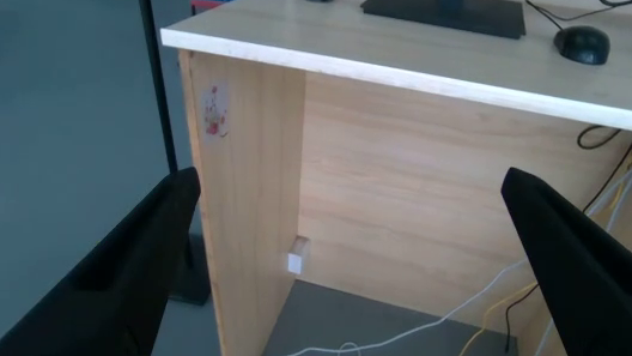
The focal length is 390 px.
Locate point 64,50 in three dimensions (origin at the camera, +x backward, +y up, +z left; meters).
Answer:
(-2.467, 0.800, 1.590)

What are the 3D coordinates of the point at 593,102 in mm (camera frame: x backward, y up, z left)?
(-337, 67, -246)

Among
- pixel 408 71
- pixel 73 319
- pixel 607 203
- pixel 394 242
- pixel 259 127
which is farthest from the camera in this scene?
pixel 394 242

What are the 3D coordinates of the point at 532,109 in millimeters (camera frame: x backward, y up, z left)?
(-347, 62, -196)

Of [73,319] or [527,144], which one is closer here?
[73,319]

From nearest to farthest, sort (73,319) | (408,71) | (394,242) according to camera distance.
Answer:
1. (73,319)
2. (408,71)
3. (394,242)

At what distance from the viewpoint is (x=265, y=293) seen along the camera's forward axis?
1.008 m

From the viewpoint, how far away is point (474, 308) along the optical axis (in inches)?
45.23

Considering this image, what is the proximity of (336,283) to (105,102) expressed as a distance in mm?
1620

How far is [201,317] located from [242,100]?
0.828 m

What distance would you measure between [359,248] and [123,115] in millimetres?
1493

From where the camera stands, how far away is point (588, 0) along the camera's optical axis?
69.7 cm

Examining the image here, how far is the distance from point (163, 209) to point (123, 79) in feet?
7.981

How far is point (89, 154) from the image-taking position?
5.878ft

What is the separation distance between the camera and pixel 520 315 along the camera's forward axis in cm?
109.6

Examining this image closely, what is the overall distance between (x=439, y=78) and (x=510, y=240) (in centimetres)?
78.5

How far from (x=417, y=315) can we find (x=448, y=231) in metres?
0.332

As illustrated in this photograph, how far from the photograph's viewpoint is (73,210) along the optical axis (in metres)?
1.544

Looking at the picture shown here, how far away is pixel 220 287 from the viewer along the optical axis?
29.61 inches

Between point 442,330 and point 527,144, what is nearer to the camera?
point 527,144

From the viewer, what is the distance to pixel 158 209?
0.341 ft

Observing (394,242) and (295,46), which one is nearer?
(295,46)

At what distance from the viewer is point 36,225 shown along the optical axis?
1486mm
